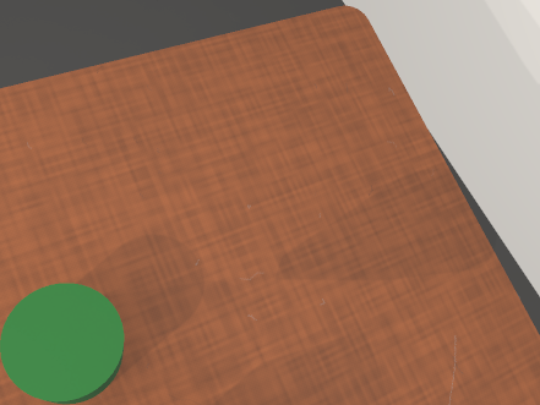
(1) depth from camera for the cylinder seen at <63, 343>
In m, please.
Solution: 0.162 m, roughly.
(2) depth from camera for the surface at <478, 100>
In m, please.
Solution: 0.684 m, roughly.
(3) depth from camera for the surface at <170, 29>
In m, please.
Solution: 0.245 m, roughly.
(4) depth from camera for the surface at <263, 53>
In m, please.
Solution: 0.252 m, roughly.
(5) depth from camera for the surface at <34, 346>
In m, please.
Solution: 0.160 m, roughly.
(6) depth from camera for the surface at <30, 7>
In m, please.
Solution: 0.232 m, roughly.
